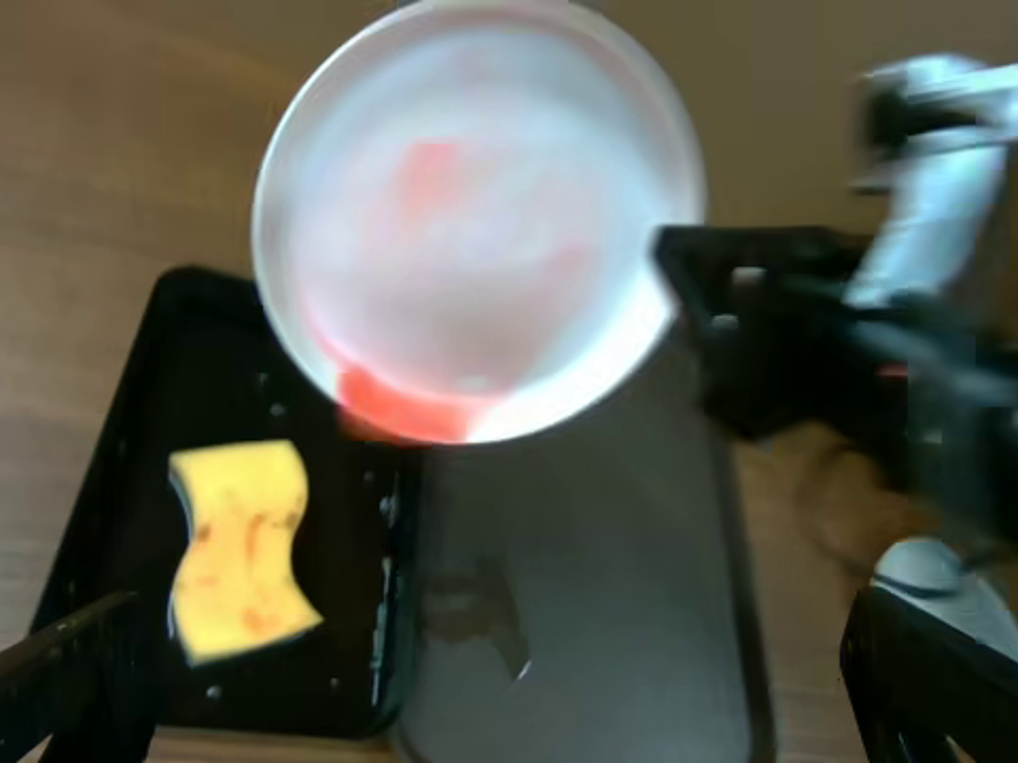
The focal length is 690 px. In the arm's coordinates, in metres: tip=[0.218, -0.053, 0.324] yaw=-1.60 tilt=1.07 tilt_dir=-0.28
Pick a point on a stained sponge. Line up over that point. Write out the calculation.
Stained sponge: at (242, 545)
Going straight down, the gripper lands at: (226, 756)
Offset right in the picture ≈ -0.015 m (measured parallel to the ground, though from here the point appears right of the landing spot)
Offset up in the picture ≈ 0.103 m
Picture right, in the arm's axes = (cos(yaw), sin(yaw)) = (cos(-1.60), sin(-1.60)) = (-0.029, -1.000)
Picture up, in the arm's axes = (-sin(yaw), cos(yaw)) = (1.000, -0.029)
Move = offset right × picture right + offset up × picture up = -0.015 × (-0.029, -1.000) + 0.103 × (1.000, -0.029) = (0.103, 0.012) m
Target = tip + move = (0.218, -0.053) + (0.103, 0.012) = (0.321, -0.041) m
Distance to move = √(0.103² + 0.012²) = 0.104 m
Lined up before moving (within 0.02 m)? 0.104 ≥ 0.02, so no
